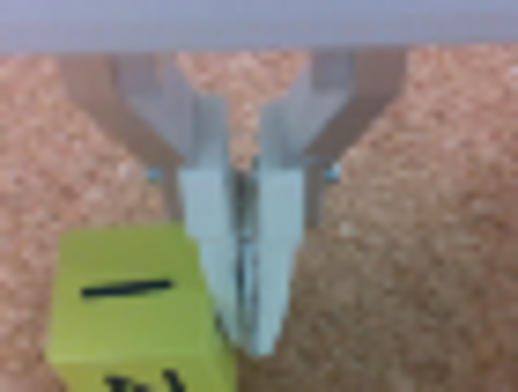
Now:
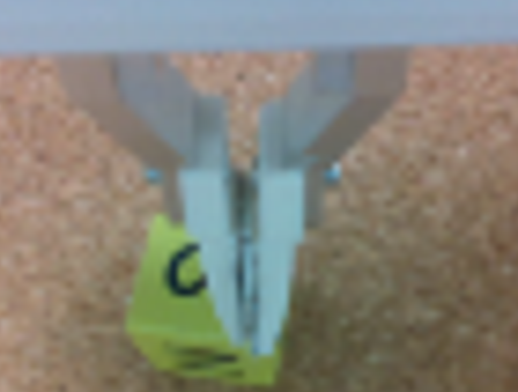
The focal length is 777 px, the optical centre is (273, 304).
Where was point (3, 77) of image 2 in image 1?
out of view
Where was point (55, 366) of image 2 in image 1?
out of view
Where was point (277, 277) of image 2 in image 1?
moved
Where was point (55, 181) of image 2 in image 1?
out of view
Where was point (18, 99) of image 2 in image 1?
out of view
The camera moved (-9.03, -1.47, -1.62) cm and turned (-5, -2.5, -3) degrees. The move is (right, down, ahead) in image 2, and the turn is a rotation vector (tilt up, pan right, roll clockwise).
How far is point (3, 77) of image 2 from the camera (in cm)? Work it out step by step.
Match in image 1: out of view, so can't triangulate
Depth by eye ~ 27.7 cm
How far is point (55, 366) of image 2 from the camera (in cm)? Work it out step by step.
Match in image 1: out of view, so can't triangulate
Depth by eye ~ 22.9 cm
